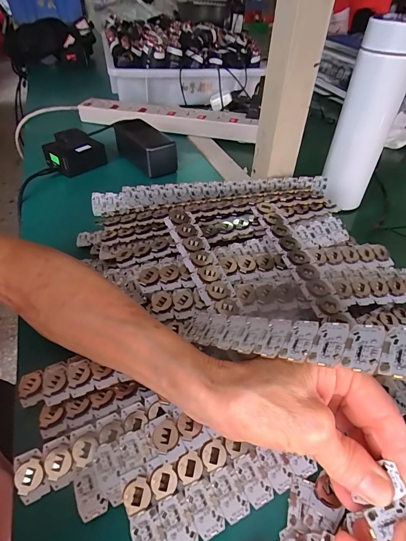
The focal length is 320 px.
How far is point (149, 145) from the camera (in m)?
0.516
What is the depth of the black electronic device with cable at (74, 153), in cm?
52.1
